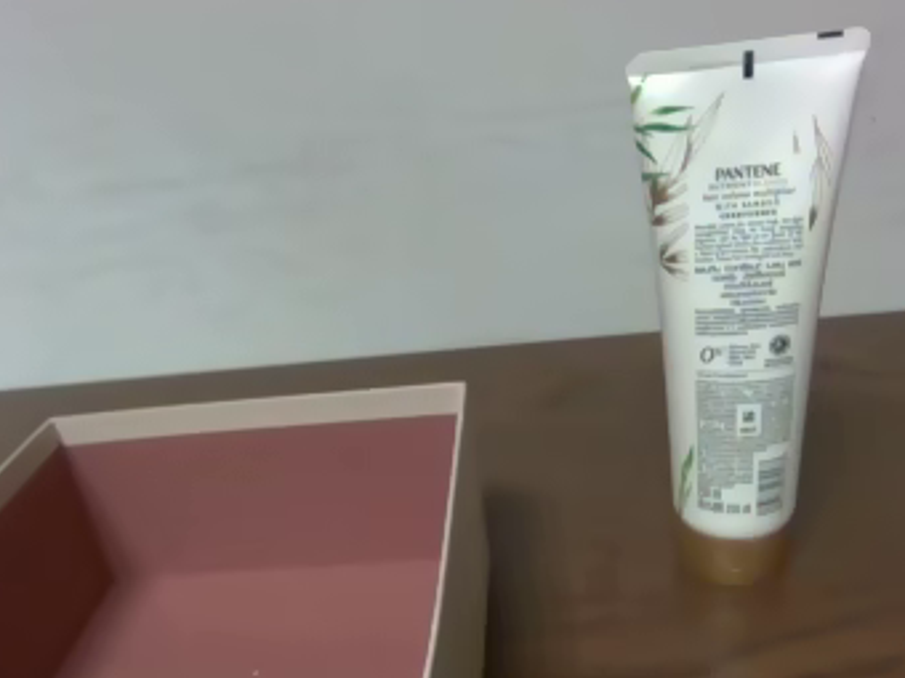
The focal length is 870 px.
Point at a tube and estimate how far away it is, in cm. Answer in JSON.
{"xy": [741, 105], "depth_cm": 29.0}
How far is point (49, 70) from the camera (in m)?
0.550
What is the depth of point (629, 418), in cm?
50.7
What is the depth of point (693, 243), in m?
0.307
